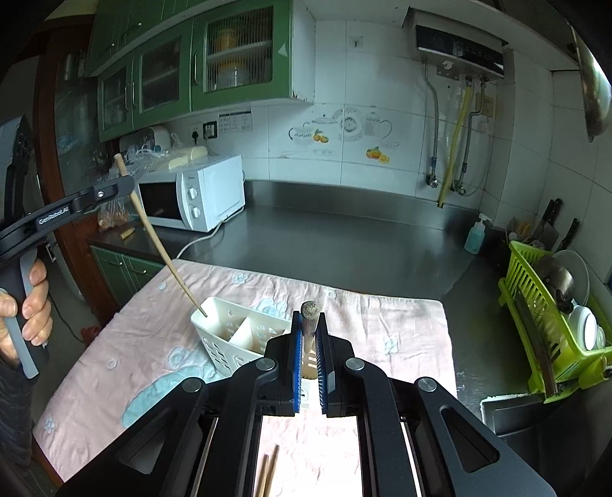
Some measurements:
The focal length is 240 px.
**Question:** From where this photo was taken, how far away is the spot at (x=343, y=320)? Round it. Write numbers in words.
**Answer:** forty-nine centimetres

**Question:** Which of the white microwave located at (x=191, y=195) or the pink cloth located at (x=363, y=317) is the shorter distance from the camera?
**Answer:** the pink cloth

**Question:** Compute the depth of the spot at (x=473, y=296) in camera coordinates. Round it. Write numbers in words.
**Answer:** fifty-six centimetres

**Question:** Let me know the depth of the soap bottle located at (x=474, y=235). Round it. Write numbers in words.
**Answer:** seventy-four centimetres

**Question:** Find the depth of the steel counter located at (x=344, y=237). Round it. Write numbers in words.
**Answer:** eighty-three centimetres

